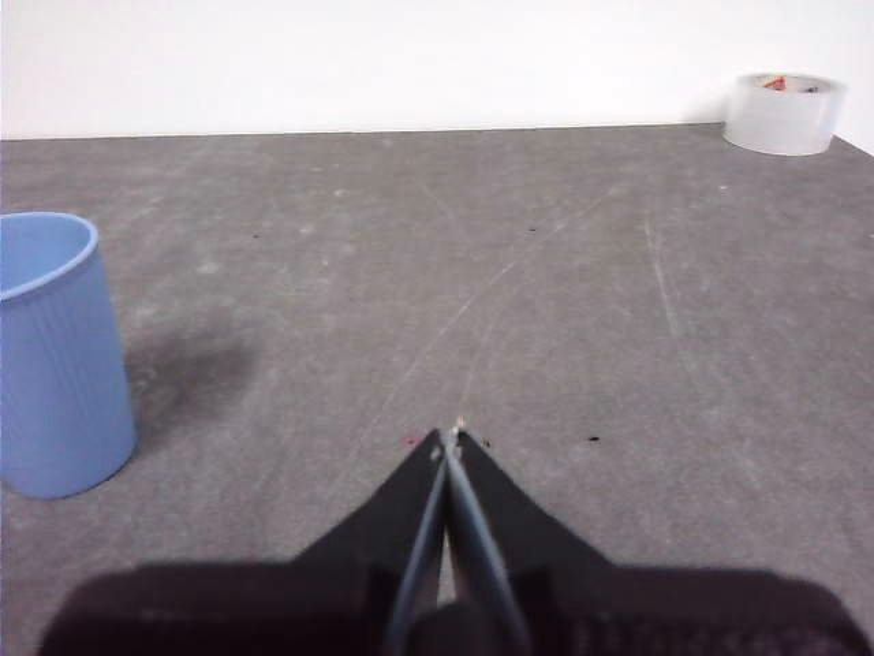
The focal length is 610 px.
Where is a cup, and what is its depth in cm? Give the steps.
Position in the image: (68, 436)
Opposite edges: (67, 215), (67, 495)
Apparent span = 495 - 215 = 280 px
Actual span: about 12.3 cm
Depth = focal length * actual span / apparent span = 610 * 12.3 / 280 = 26.8 cm
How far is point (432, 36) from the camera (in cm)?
67.2
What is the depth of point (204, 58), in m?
0.68
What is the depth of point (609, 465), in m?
0.28
